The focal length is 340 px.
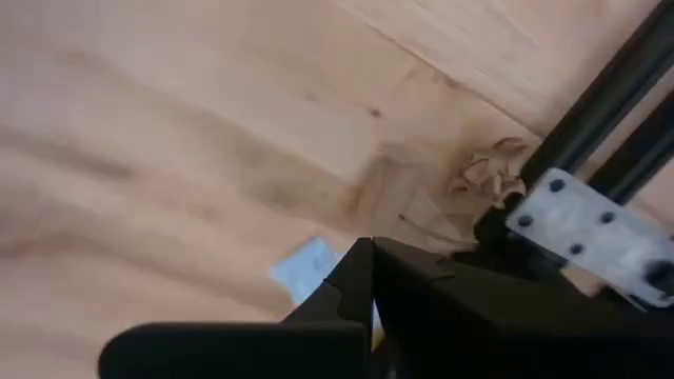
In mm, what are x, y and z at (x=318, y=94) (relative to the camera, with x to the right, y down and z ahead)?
(-12, -59, 207)

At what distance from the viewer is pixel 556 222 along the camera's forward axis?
23.8 centimetres

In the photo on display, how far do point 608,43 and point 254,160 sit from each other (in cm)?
23.5

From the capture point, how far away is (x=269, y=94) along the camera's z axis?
20.4 cm

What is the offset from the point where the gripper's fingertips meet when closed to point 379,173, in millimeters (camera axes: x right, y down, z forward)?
(18, -31, 126)

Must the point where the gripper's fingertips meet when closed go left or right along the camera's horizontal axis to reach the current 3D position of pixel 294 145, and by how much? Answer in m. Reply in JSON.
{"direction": "left", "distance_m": 0.039}

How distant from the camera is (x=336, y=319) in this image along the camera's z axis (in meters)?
0.058

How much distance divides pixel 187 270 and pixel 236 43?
164 mm

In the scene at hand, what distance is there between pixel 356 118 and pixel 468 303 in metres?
0.168

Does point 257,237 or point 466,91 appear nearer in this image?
point 466,91

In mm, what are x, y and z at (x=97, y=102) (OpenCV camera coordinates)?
(-139, -52, 196)

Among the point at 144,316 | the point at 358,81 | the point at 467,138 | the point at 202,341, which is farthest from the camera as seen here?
the point at 144,316

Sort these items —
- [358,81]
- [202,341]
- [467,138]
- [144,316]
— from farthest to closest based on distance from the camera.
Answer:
[144,316], [467,138], [358,81], [202,341]

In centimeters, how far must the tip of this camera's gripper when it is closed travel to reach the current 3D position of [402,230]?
15.3

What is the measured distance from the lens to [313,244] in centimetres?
25.5

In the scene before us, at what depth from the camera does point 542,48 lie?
8.24 inches

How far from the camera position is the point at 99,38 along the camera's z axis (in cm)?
18.2

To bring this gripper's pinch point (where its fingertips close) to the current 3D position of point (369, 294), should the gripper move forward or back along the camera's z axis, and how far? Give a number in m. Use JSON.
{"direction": "back", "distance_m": 0.041}

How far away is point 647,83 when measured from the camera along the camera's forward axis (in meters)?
0.210

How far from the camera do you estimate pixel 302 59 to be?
0.648ft

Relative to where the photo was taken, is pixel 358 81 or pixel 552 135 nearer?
pixel 358 81

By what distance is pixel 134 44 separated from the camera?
185 mm

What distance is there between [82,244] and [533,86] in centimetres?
32.2

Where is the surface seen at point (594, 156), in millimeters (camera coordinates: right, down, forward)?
(178, -25, 235)

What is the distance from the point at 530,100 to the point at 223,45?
0.194 metres

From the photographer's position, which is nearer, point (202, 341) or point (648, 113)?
point (202, 341)

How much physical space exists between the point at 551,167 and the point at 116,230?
11.70 inches
